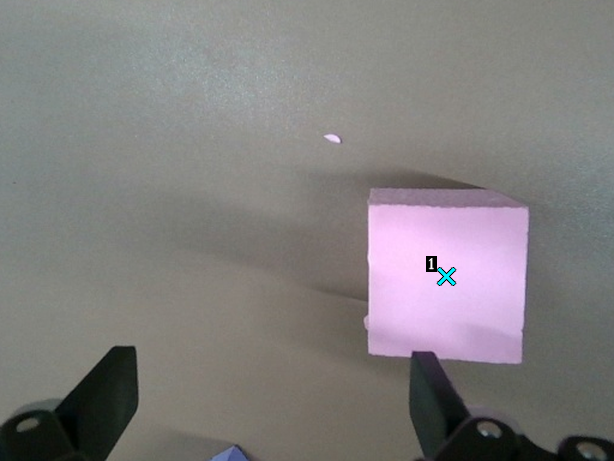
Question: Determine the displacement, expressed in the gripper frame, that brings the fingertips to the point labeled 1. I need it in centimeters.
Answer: 6.5 centimeters right; 3.1 centimeters up; 1.8 centimeters forward

